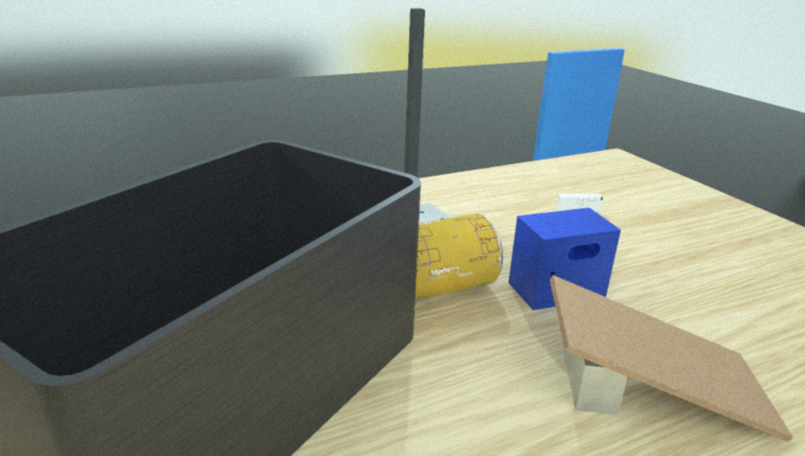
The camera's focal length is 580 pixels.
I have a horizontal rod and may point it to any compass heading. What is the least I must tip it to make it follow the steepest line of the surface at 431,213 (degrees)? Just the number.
0
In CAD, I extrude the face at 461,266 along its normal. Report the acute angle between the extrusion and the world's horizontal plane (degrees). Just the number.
12
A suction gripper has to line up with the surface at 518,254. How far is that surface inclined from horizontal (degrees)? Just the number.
90
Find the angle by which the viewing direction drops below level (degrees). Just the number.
27
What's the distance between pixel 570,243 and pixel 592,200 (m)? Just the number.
0.248
